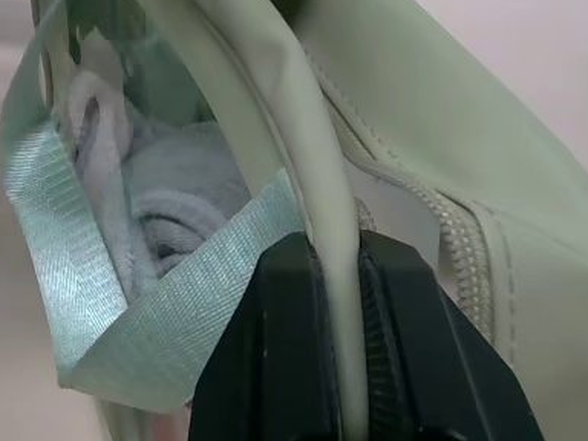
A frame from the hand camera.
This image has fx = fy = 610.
[request] how far away is the spot at pixel (46, 221) from the camera in this shot
a: 29.6 cm
b: 17.8 cm
[reply] b
[request] which of the spot at pixel (529, 236) and the spot at pixel (111, 388) does the camera see from farther away
a: the spot at pixel (529, 236)
b: the spot at pixel (111, 388)
[reply] b
[request] Now find how far the spot at pixel (66, 192) is from the spot at pixel (111, 388).
a: 13.2 cm
b: 21.3 cm
c: 34.5 cm
d: 8.1 cm
[reply] d
[request] Distance between the spot at pixel (273, 29) and the spot at pixel (176, 388) please
a: 3.5 cm
b: 4.9 cm
c: 6.9 cm
[reply] c
[request] In this picture, how far from the camera is the spot at pixel (176, 388)?
a: 6.0 cm
b: 11.6 cm
[reply] b
[request] Does the camera see the spot at pixel (273, 29) at a greater distance than the spot at pixel (66, 192)?
a: Yes
b: No
[reply] b
